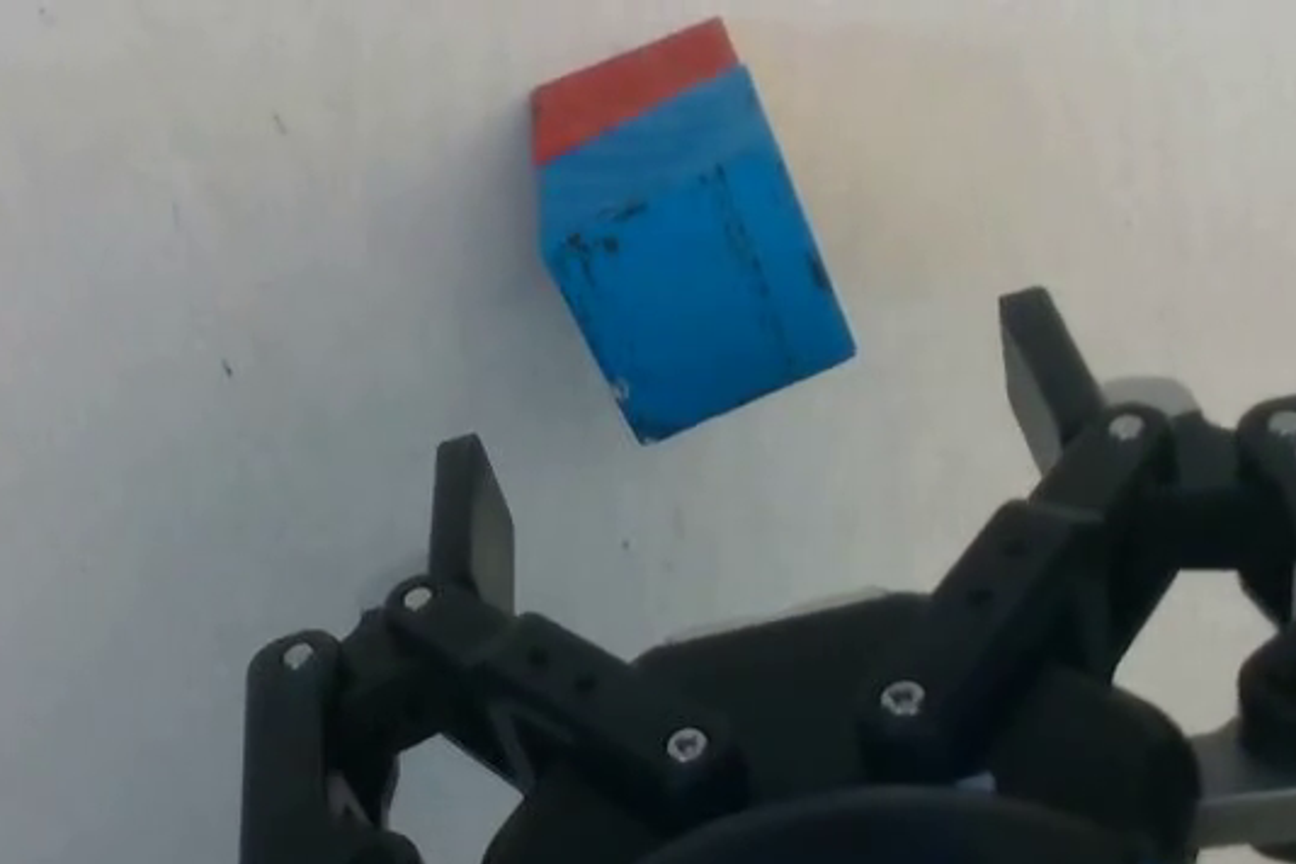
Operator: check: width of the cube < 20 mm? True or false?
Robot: false
